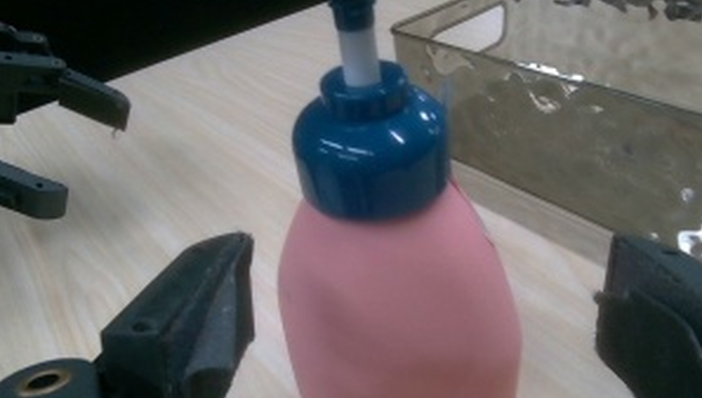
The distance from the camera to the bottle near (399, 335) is 12.8 cm.
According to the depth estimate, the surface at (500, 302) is 13.7 cm from the camera.
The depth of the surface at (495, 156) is 29.5 cm.
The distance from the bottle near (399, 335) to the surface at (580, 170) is 16.7 cm.
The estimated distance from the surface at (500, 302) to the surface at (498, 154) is 17.0 cm.
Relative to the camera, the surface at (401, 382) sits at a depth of 13.5 cm.
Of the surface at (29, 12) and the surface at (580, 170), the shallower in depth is the surface at (580, 170).
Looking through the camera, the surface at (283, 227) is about 30.3 cm away.
